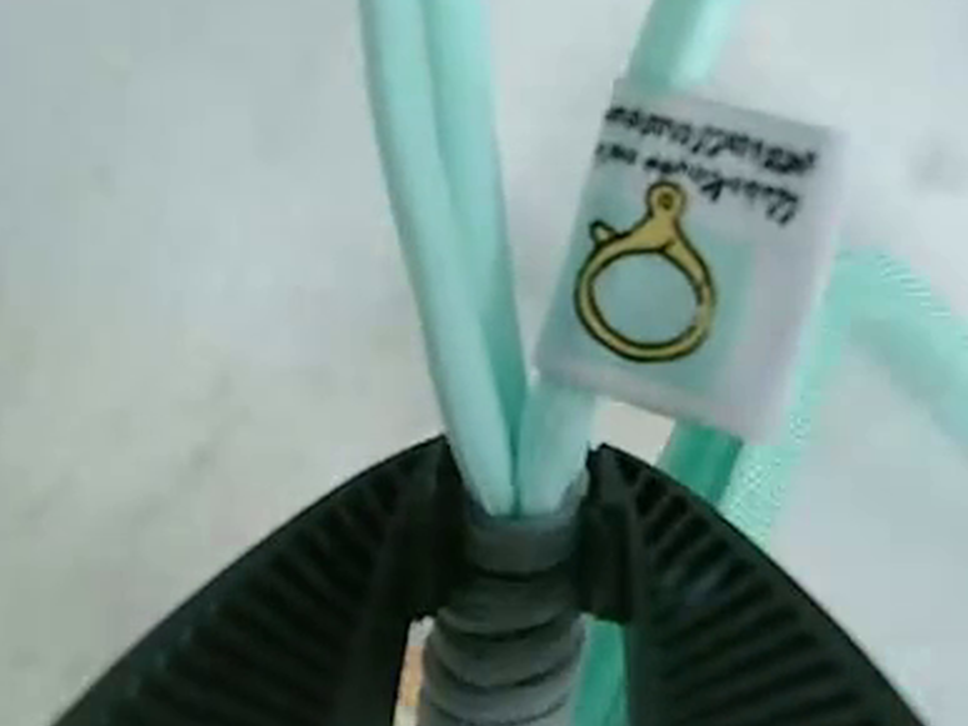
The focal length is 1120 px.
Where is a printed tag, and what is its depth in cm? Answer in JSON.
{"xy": [711, 204], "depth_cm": 10.8}
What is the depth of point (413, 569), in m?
0.114
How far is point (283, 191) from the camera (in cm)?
27.3
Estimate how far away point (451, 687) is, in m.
0.129
